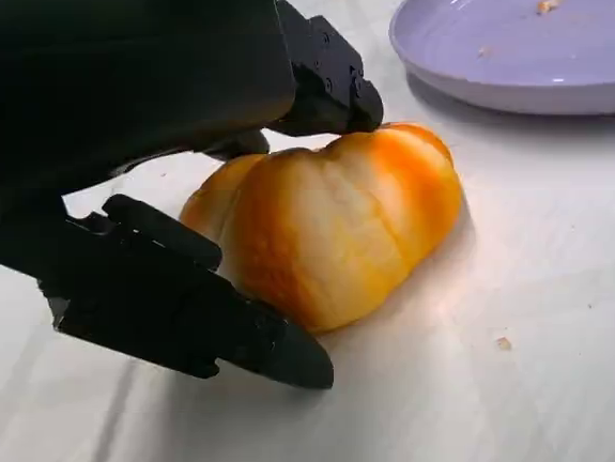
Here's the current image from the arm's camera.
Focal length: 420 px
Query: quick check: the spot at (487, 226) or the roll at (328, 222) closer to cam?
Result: roll at (328, 222)
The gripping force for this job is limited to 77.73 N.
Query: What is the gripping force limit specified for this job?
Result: The specified gripping force limit is 77.73 N.
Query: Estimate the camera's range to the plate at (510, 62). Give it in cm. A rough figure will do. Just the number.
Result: 22
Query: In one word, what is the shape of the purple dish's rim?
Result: Round
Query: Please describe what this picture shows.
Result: A black robotic gripper is positioned around an orange-and-cream bread roll on a white surface, with part of a purple plate visible nearby.
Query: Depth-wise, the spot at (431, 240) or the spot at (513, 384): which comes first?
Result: spot at (513, 384)
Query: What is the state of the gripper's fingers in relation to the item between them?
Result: Parted around the item
